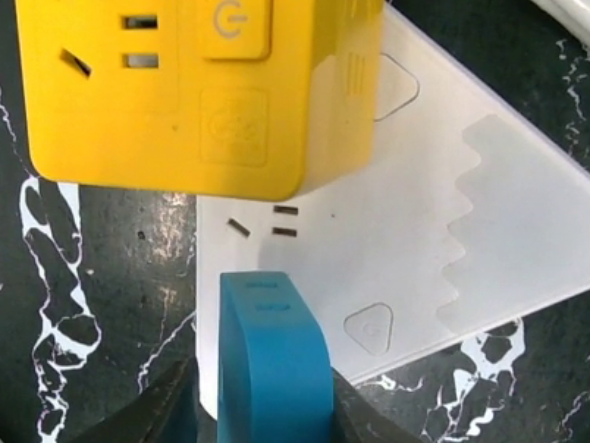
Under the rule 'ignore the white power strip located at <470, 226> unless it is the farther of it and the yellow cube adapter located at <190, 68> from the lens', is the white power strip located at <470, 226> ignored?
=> no
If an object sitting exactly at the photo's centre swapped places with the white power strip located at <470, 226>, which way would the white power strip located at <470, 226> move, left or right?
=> left
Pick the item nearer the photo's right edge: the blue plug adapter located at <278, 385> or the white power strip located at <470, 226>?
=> the white power strip
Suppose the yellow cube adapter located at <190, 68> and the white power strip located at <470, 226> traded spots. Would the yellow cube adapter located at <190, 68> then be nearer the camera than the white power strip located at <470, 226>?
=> no
